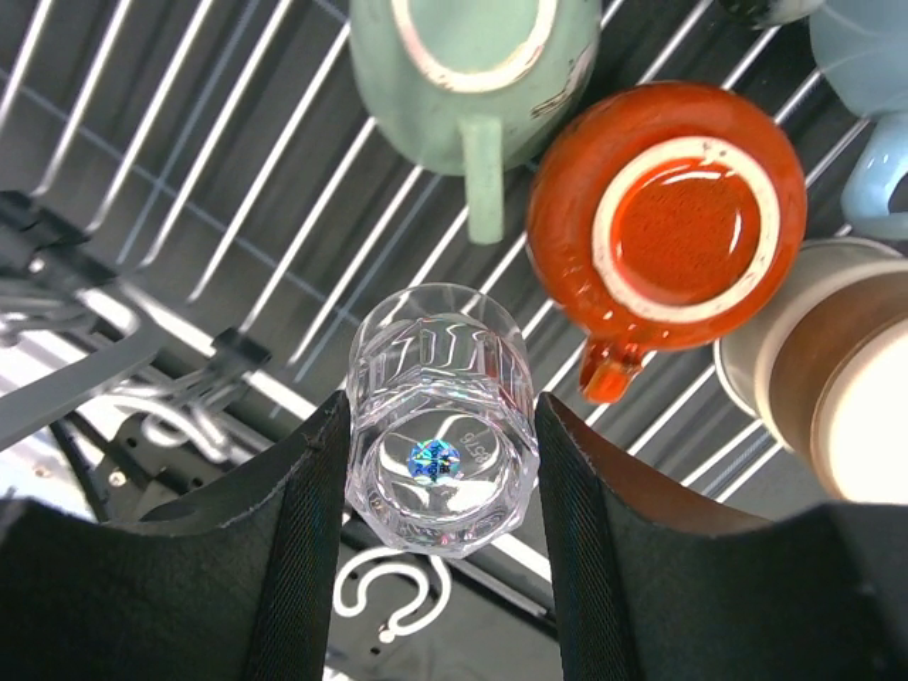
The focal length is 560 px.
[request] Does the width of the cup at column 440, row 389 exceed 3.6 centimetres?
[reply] Yes.
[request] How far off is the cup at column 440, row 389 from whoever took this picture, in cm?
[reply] Around 13.6 centimetres.
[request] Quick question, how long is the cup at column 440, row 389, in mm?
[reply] Around 79 millimetres.
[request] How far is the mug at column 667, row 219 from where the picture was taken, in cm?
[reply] Around 15.1 centimetres.
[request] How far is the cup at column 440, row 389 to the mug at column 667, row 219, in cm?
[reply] Around 7.8 centimetres.
